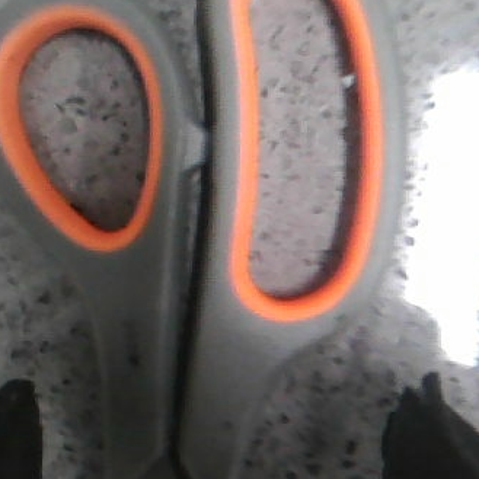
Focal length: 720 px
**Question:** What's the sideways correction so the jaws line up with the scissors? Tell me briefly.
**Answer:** Close to 0.4 cm left.

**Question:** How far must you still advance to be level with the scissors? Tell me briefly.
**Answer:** 1.5 cm forward.

